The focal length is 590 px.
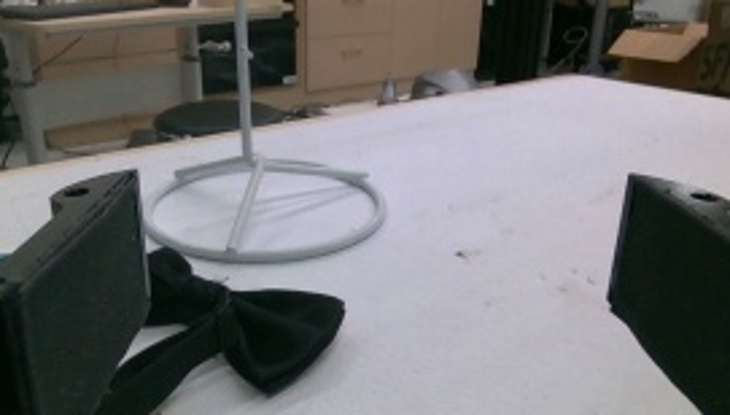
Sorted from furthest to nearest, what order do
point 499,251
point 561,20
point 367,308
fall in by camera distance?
point 561,20 → point 499,251 → point 367,308

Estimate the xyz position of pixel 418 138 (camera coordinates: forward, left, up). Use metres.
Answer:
(0.468, -0.042, 0.055)

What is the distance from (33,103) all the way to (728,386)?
1.832 m

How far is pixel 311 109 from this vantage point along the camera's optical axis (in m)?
3.010

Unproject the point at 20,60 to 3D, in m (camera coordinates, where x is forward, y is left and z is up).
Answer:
(1.530, 0.959, 0.407)

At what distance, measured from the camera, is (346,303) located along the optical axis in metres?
0.247

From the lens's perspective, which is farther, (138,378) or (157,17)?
(157,17)

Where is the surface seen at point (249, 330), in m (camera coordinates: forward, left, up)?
(0.208, 0.042, -0.043)

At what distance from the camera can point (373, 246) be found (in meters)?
0.296

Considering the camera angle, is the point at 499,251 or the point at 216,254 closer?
the point at 216,254

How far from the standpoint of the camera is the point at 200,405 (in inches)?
7.40

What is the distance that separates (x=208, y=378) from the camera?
0.200 meters

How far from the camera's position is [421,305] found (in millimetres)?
248

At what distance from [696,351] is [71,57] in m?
2.662

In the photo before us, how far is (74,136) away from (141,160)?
1.980 meters

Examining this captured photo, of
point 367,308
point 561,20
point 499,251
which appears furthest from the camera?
point 561,20

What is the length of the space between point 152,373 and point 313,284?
91mm

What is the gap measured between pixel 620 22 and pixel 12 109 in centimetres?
342.7

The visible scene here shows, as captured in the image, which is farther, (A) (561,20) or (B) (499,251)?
(A) (561,20)

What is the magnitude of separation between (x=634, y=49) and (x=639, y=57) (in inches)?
2.23

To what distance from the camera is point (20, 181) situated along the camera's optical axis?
35.6cm

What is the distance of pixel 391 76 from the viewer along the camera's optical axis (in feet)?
10.838

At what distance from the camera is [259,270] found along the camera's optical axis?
0.882 ft
